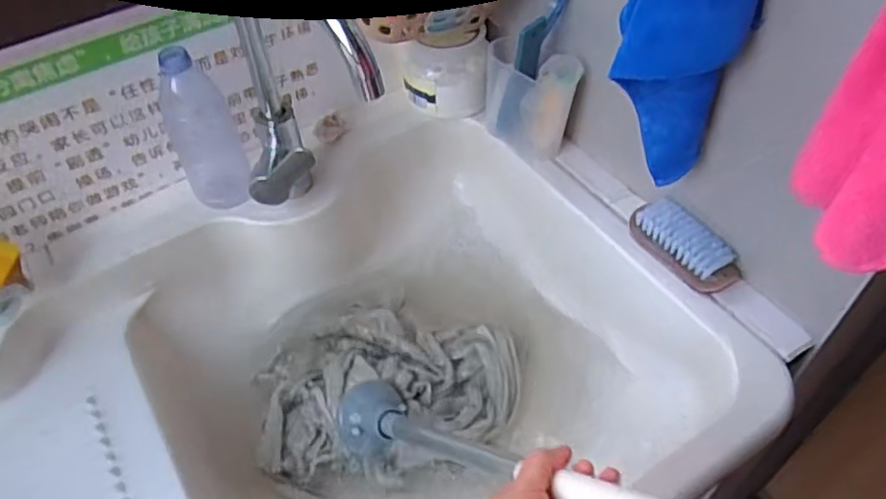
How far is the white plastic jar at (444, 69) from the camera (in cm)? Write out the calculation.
Edge pixels: (481, 28), (481, 110)
True size across the line of sight ~ 10.6 cm
Size in pixels = 110 - 28 = 82 px
Focal length ~ 680 px
Depth = focal length * true size / size in pixels = 680 * 10.6 / 82 = 87.9 cm
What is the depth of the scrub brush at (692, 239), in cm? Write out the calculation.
Edge pixels: (639, 207), (734, 283)
True size across the line of sight ~ 12.9 cm
Size in pixels = sqrt((734 - 639)**2 + (283 - 207)**2) = 122 px
Depth = focal length * true size / size in pixels = 680 * 12.9 / 122 = 71.9 cm
